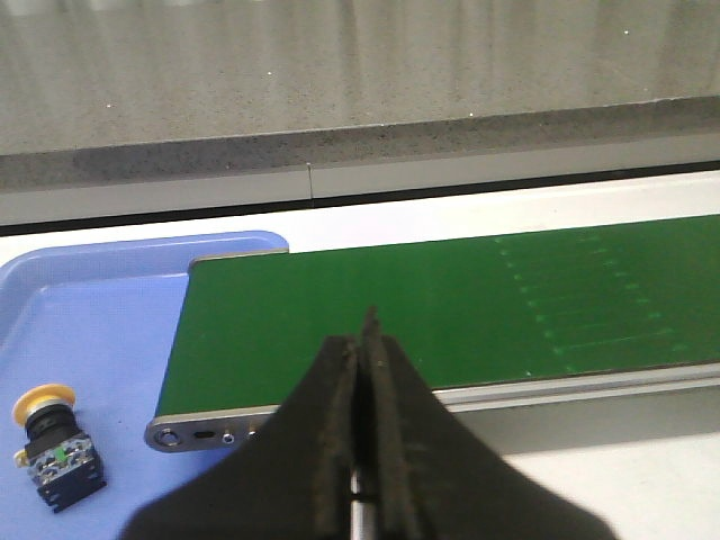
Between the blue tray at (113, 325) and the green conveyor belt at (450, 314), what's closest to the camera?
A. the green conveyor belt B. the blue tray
A
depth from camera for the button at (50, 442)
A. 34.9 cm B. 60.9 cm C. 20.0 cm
A
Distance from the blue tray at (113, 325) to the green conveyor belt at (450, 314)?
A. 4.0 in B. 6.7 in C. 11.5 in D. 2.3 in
C
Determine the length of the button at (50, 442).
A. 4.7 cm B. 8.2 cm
B
